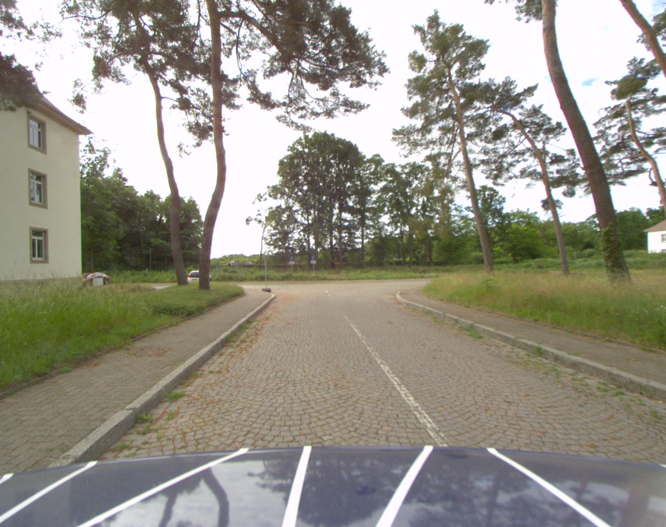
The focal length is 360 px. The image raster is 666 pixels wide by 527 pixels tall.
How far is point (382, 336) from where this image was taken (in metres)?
8.96

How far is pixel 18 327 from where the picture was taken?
5.26 meters

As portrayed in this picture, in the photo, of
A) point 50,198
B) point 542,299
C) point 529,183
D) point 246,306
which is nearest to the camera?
point 542,299

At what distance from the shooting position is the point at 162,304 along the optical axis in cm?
1114

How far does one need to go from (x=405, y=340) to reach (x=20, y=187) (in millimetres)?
23757

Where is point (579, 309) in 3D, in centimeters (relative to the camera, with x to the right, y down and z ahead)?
(557, 105, 859)

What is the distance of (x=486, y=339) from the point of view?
27.9ft

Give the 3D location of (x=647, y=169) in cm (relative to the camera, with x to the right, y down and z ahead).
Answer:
(3196, -956, 3921)

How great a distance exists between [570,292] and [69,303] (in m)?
10.9

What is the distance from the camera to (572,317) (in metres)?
8.67

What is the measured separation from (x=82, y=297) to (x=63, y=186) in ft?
73.7

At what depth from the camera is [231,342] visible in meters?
8.12

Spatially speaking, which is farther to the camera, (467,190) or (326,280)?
(326,280)

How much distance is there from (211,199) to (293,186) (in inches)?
2340

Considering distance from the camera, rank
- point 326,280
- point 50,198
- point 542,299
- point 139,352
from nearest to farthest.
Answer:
1. point 139,352
2. point 542,299
3. point 50,198
4. point 326,280

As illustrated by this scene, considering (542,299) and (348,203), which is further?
(348,203)

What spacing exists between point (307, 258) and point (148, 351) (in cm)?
6599

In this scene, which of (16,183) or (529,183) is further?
(529,183)

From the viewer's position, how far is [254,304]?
15711 mm

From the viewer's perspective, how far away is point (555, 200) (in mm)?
28569

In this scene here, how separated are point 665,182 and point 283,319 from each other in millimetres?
42306

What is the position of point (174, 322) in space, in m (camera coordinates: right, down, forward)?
(-4.43, 1.63, 9.65)

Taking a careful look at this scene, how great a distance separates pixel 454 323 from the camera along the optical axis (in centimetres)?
1037
